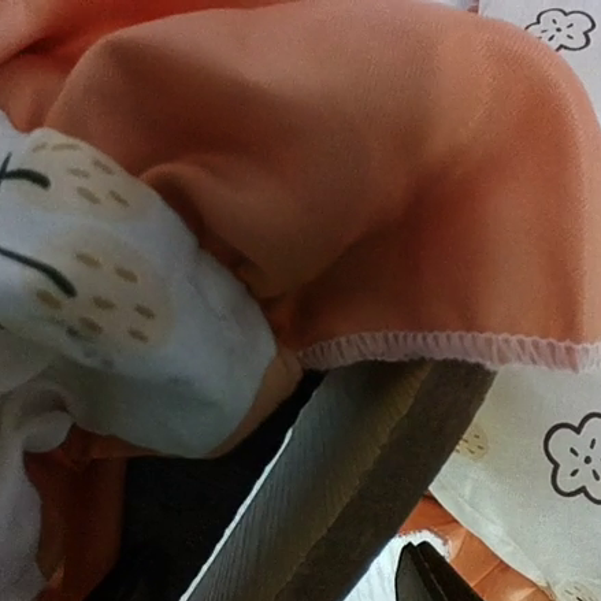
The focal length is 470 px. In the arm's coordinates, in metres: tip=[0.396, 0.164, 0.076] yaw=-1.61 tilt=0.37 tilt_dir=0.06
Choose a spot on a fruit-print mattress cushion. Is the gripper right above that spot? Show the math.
Fruit-print mattress cushion: pixel (594, 478)
Where the gripper would land: (283, 569)
Offset right in the picture ≈ 0.078 m
Offset up in the picture ≈ 0.013 m
Picture right, in the arm's axes = (cos(yaw), sin(yaw)) = (cos(-1.61), sin(-1.61)) = (-0.039, -0.999)
Picture up, in the arm's axes = (-sin(yaw), cos(yaw)) = (0.999, -0.039)
Move = offset right × picture right + offset up × picture up = 0.078 × (-0.039, -0.999) + 0.013 × (0.999, -0.039) = (0.010, -0.078) m
Target = tip + move = (0.396, 0.164) + (0.010, -0.078) = (0.406, 0.086) m
Distance to move = √(0.010² + (-0.078)²) = 0.079 m
Lined up (within 0.02 m)? 0.079 ≥ 0.02, so no
